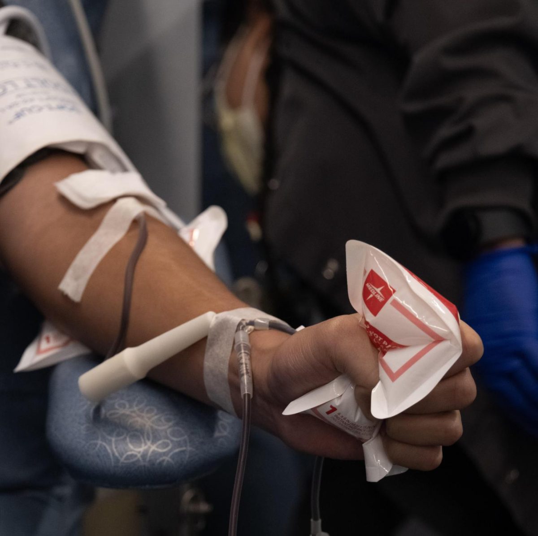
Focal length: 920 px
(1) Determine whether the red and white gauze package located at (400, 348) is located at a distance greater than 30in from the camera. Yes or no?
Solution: No.
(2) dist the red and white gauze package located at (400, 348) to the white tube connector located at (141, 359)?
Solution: About 6.3in apart.
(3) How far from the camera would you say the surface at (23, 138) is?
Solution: I'd estimate 23.4in.
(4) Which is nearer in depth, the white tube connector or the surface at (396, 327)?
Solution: The surface at (396, 327) is closer to the camera.
